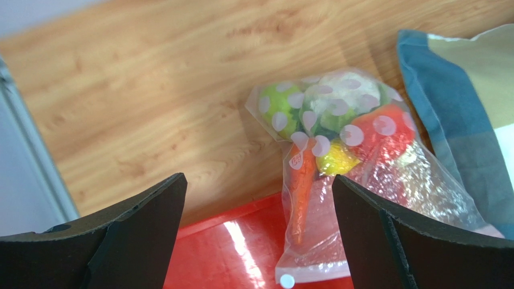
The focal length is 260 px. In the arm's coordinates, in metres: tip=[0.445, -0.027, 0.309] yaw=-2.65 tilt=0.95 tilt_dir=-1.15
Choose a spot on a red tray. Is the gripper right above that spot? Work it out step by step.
Red tray: at (229, 246)
Where the gripper would land: (245, 170)
Offset right in the image ≈ -0.025 m
Offset up in the image ≈ -0.125 m
Image right, in the arm's axes = (cos(yaw), sin(yaw)) = (cos(-2.65), sin(-2.65)) = (-0.882, -0.472)
Image up, in the arm's axes = (-sin(yaw), cos(yaw)) = (0.472, -0.882)
Move = offset right × image right + offset up × image up = -0.025 × (-0.882, -0.472) + (-0.125) × (0.472, -0.882) = (-0.037, 0.122) m
Target = tip + move = (0.445, -0.027) + (-0.037, 0.122) = (0.408, 0.095) m
Distance to move = √((-0.037)² + 0.122²) = 0.127 m
Lined up (within 0.02 m)? 0.127 ≥ 0.02, so no
